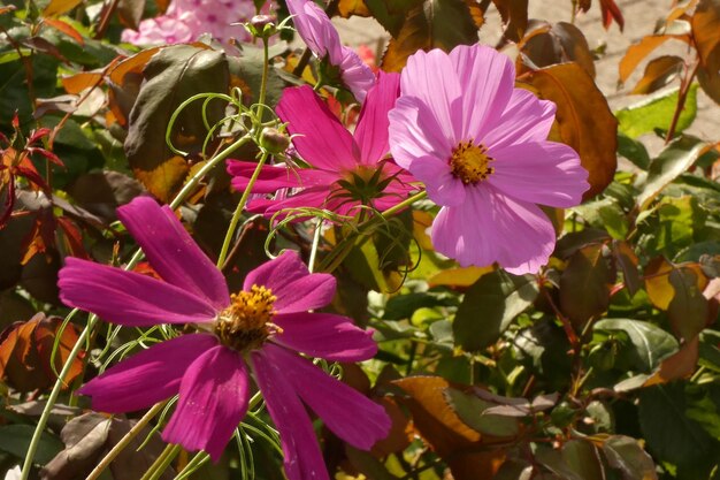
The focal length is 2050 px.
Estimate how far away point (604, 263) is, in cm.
69.3
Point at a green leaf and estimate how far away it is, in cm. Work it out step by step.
Position in the image: (161, 106)
Opposite edges: (147, 189), (197, 46)
Apparent size = sqrt((197 - 147)**2 + (189 - 46)**2) = 151 px
Real size ~ 4.3 cm
Depth = focal length * real size / apparent size = 2050 * 4.3 / 151 = 58.4 cm
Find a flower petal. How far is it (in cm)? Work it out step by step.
Position in the image: (129, 296)
Opposite edges: (59, 280), (214, 315)
Apparent size = sqrt((214 - 59)**2 + (315 - 280)**2) = 159 px
Real size ~ 3.2 cm
Depth = focal length * real size / apparent size = 2050 * 3.2 / 159 = 41.3 cm
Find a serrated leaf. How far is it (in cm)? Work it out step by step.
Position in the image: (580, 120)
Opposite edges: (553, 66), (611, 181)
Apparent size = sqrt((611 - 553)**2 + (181 - 66)**2) = 129 px
Real size ~ 3.9 cm
Depth = focal length * real size / apparent size = 2050 * 3.9 / 129 = 62.0 cm
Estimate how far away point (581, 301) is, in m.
0.68
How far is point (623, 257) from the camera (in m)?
0.69
